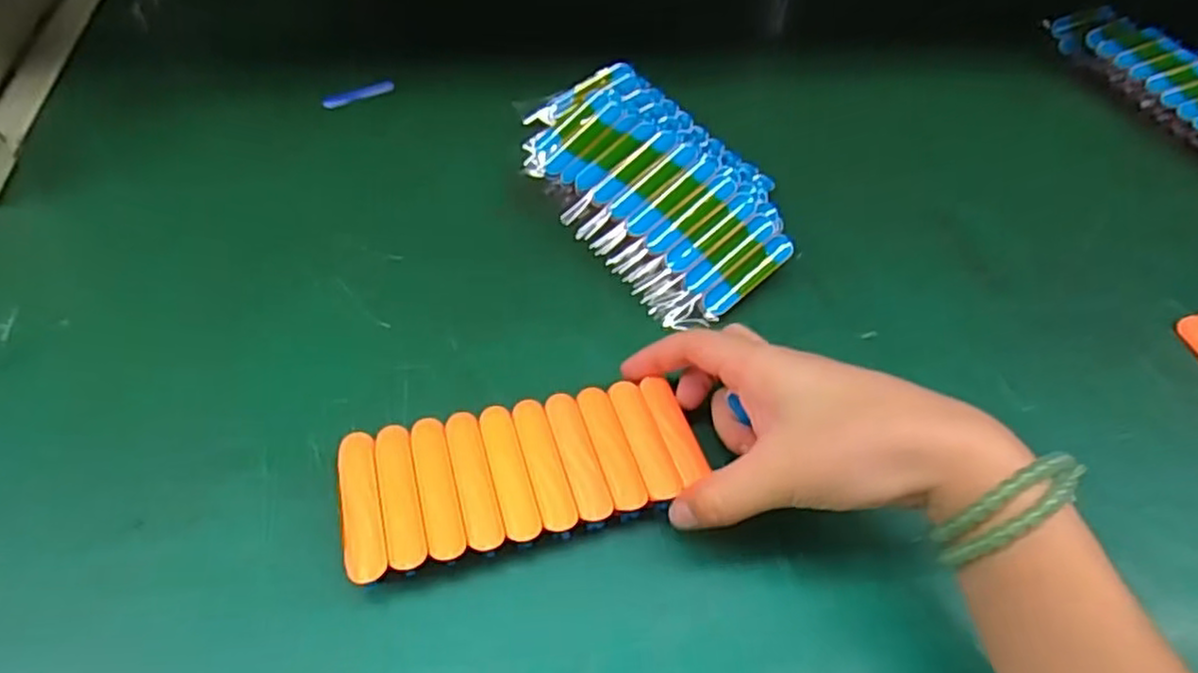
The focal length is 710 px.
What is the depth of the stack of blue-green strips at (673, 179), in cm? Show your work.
Endpoints: (559, 92), (753, 291)
Physical size ~ 16.7 cm
Apparent size = sqrt((753 - 559)**2 + (291 - 92)**2) = 278 px
Depth = focal length * physical size / apparent size = 710 * 16.7 / 278 = 42.7 cm
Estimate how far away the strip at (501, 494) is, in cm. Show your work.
Endpoints: (339, 520), (691, 426)
Physical size ~ 16.0 cm
Apparent size = sqrt((691 - 339)**2 + (520 - 426)**2) = 364 px
Depth = focal length * physical size / apparent size = 710 * 16.0 / 364 = 31.2 cm
